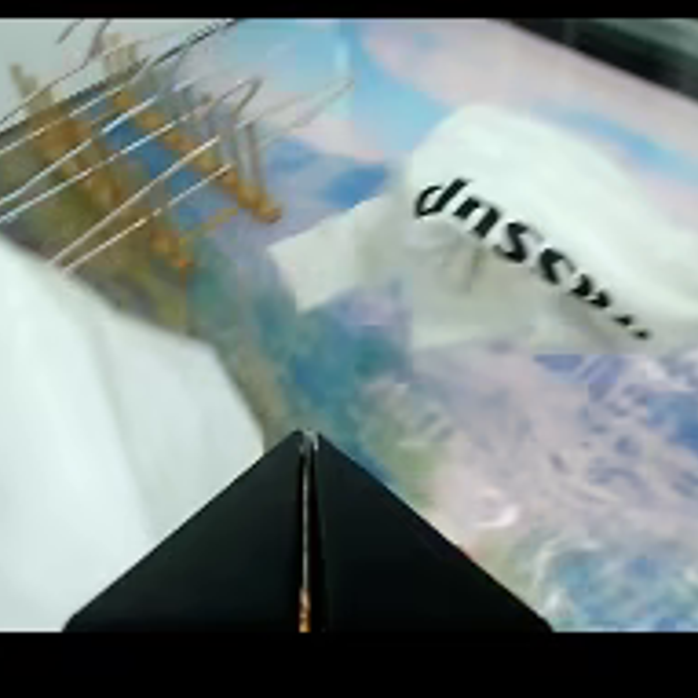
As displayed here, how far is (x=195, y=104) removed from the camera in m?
1.080

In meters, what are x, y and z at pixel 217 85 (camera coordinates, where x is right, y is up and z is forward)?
(-0.174, 0.349, 1.110)

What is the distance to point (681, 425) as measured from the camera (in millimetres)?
649

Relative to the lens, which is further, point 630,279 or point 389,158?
point 389,158

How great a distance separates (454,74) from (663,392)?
0.554m

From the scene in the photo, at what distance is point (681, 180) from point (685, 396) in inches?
11.75

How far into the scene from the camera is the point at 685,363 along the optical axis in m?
0.689

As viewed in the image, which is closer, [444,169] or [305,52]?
[444,169]

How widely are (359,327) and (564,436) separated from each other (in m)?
0.210

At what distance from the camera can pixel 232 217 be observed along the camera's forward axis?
0.906 meters

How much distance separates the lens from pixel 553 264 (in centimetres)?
66.0

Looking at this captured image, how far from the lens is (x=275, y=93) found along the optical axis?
3.539 feet

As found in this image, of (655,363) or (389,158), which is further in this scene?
(389,158)

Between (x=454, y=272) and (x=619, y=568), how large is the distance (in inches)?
10.59

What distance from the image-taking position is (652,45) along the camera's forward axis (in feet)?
3.430

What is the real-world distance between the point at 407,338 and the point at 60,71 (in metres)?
0.639

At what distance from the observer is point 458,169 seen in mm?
716

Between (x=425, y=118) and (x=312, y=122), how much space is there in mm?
136

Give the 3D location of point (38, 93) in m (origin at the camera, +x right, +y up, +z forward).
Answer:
(-0.395, 0.326, 1.055)

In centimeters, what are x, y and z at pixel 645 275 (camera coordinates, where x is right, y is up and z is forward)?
(23.4, 5.8, 68.2)

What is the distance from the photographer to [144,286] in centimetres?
83.9
